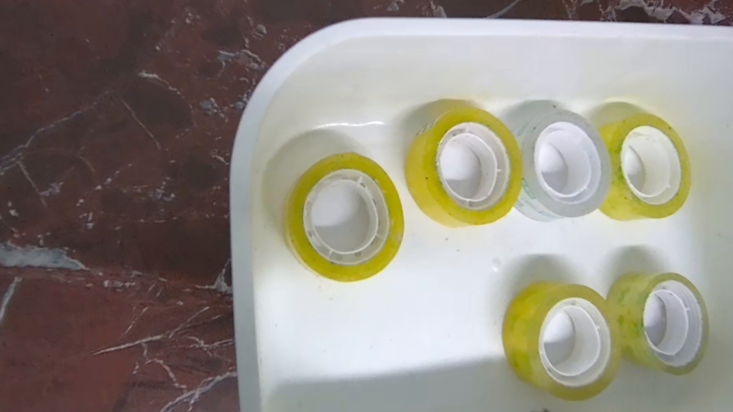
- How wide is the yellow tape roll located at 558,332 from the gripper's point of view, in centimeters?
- 5.1 cm
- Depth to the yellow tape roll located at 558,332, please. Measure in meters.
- 0.214 m
